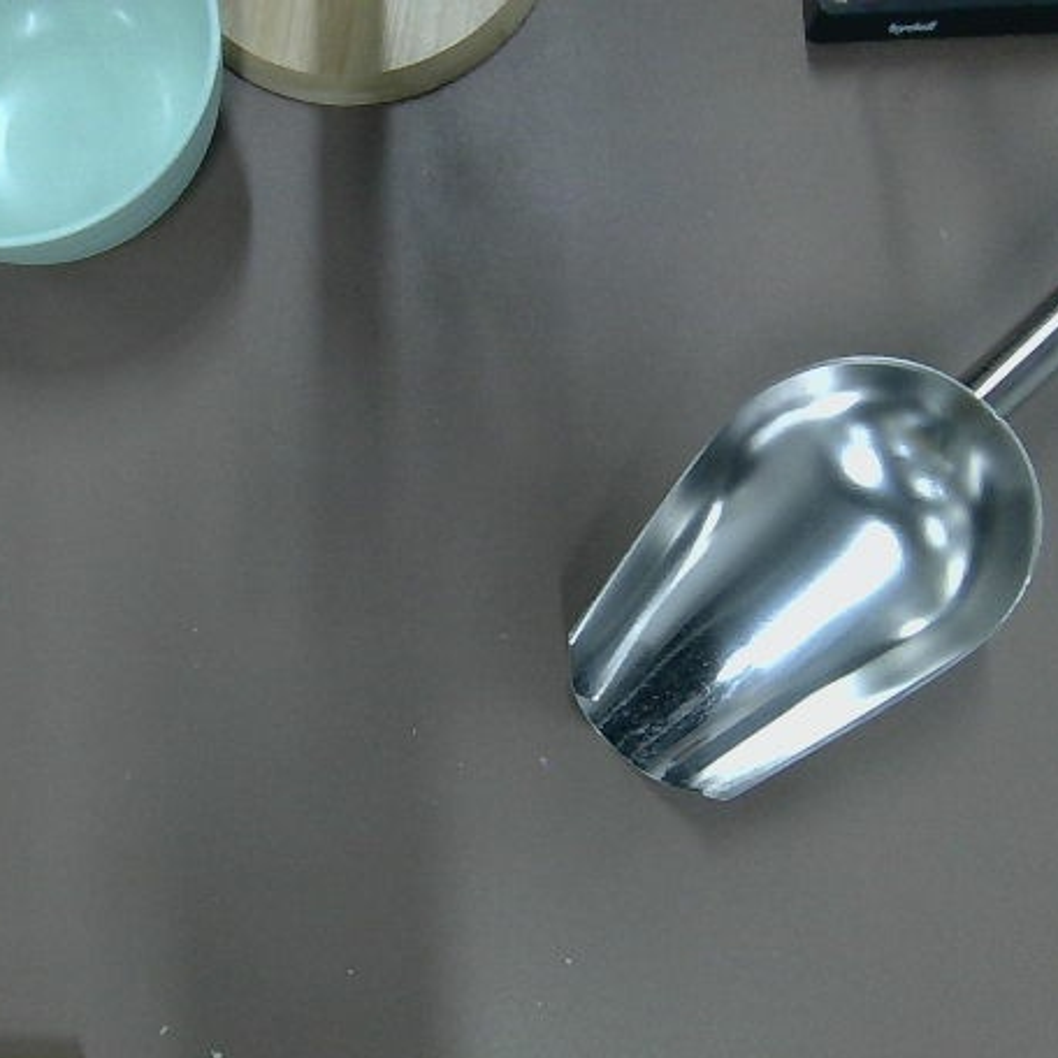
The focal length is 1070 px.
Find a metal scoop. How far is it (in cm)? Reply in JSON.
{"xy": [843, 544], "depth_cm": 33.2}
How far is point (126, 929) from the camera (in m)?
0.358
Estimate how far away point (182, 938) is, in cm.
35.6
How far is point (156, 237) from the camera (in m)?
0.394
